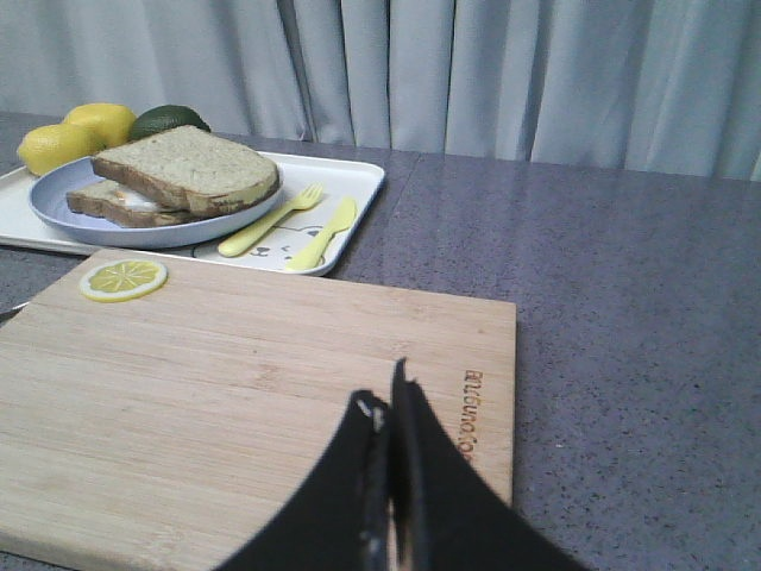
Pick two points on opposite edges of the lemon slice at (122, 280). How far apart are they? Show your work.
True size ~ 6.0 cm
Edge pixels: (80, 280), (164, 280)
Size in the image = 164 - 80 = 84 px
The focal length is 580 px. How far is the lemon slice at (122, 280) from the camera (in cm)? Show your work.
Depth = focal length * true size / size in the image = 580 * 6.0 / 84 = 41.4 cm
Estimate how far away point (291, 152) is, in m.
0.74
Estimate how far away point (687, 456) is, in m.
0.32
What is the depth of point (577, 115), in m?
0.68
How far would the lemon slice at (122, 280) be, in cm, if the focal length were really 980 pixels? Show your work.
Depth = focal length * true size / size in the image = 980 * 6.0 / 84 = 70.0 cm
